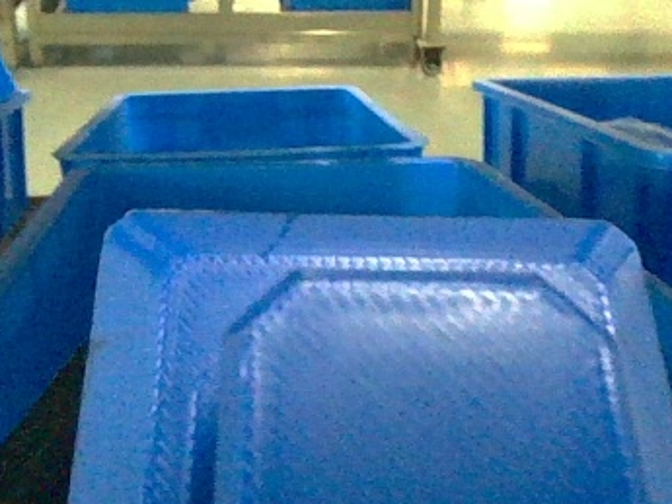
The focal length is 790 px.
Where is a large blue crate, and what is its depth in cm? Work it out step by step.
Pixel: (295, 370)
Edge pixels: (84, 400), (671, 400)
Span in the image = 671 − 84 = 587 px
Actual span ≈ 4.8 cm
Depth = focal length × actual span / span in the image = 790 × 4.8 / 587 = 6.5 cm
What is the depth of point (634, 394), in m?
0.063
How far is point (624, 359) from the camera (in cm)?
6.4
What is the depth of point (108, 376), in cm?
6.2
